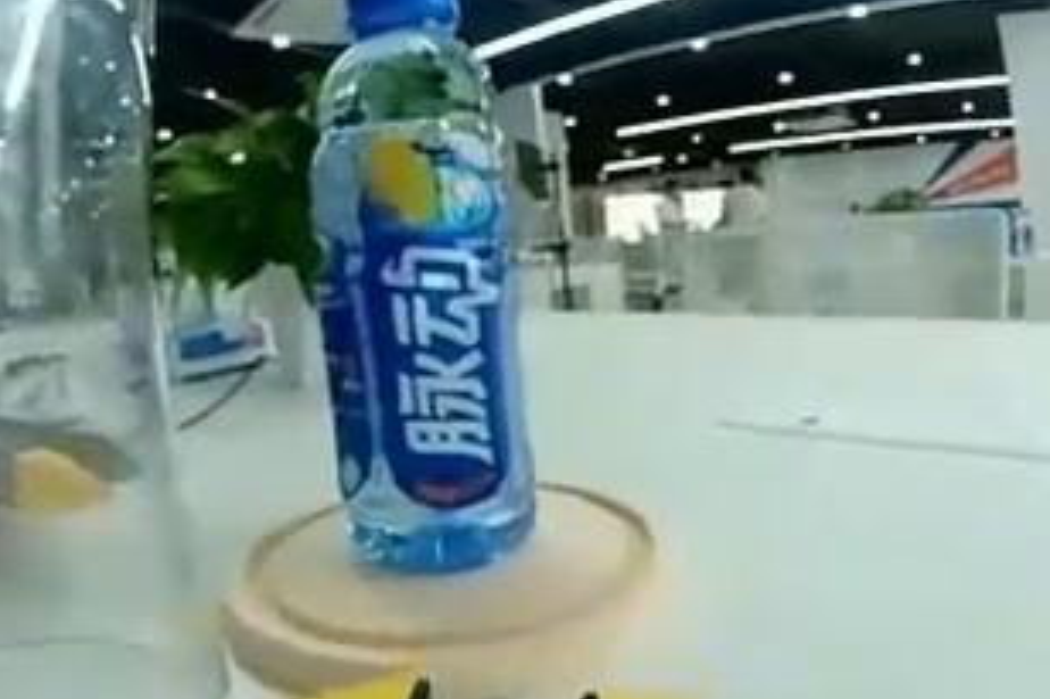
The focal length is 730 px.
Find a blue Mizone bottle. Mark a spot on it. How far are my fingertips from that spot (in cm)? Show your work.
Where the fingertips would meet: pixel (569, 635), depth ≈ 12.8 cm
Blue Mizone bottle: pixel (407, 161), depth ≈ 21.4 cm
Ahead = object depth - fingertip depth = 21.4 - 12.8 = 8.6 cm
Right of the fingertips ≈ -4.2 cm
Down from the fingertips ≈ -11.0 cm
Distance = sqrt(ahead^2 + right^2 + down^2) = sqrt(8.6^2 + (-4.2)^2 + (-11.0)^2) = 14.6 cm
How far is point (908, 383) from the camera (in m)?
0.523
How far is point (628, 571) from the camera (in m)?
0.229
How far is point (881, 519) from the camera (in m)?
0.274
